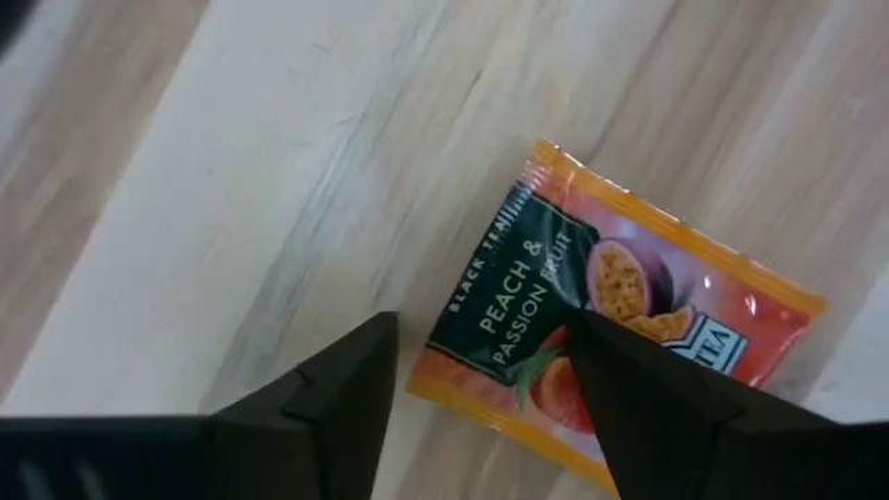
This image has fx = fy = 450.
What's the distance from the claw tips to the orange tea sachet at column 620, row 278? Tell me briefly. The orange tea sachet at column 620, row 278 lies roughly 3.3 centimetres from the fingertips.
